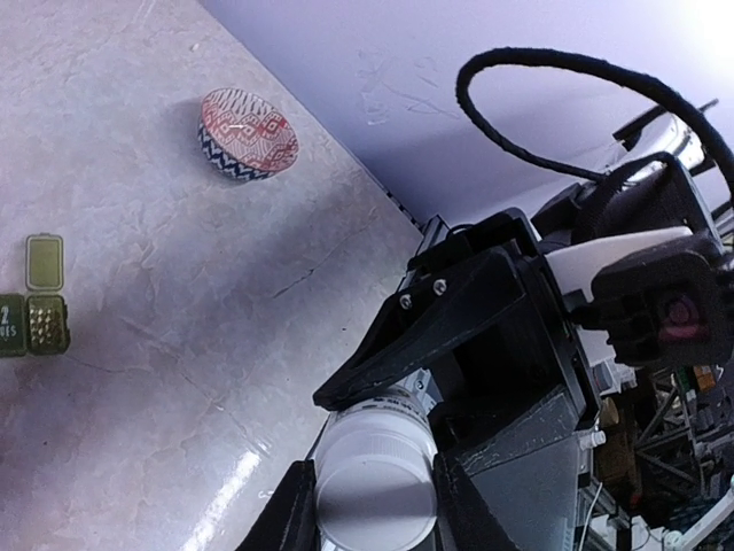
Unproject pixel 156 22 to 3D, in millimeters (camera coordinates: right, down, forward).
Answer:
(-302, -361, 443)

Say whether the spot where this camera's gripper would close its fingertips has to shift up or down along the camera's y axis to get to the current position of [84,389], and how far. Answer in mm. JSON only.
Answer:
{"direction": "down", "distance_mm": 26}

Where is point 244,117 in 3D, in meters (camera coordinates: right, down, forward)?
(-0.142, -0.181, 0.426)

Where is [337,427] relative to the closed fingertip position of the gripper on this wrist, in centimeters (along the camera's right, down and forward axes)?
(-0.9, -1.2, 0.3)

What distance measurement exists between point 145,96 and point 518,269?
431mm

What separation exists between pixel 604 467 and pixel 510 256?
3463mm

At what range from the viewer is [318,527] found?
0.270 feet

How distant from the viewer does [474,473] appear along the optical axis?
118mm

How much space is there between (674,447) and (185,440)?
3.86m

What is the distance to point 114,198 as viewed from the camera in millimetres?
302

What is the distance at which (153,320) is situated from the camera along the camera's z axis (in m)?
0.28

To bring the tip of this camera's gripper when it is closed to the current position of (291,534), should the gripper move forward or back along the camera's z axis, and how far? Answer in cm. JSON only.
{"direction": "back", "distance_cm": 3.0}

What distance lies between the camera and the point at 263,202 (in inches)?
16.93

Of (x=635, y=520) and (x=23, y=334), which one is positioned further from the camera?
(x=635, y=520)

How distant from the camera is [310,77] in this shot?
640mm

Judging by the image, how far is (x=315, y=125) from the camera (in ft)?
1.90

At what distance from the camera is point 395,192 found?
71.0 centimetres

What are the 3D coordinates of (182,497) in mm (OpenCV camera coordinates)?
(-128, 153, 232)

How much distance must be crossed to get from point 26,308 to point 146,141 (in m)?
0.22

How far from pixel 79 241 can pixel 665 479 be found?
3.78m

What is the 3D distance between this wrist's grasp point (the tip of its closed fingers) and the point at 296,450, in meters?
0.25

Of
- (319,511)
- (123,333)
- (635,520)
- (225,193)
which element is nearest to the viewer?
(319,511)

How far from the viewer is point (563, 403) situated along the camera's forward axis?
13.1 centimetres

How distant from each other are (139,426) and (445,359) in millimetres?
213

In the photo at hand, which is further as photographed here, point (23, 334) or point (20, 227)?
point (20, 227)

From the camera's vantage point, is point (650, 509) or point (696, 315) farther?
point (650, 509)

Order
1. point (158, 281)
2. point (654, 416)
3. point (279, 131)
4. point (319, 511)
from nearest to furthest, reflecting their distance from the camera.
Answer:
1. point (319, 511)
2. point (158, 281)
3. point (279, 131)
4. point (654, 416)
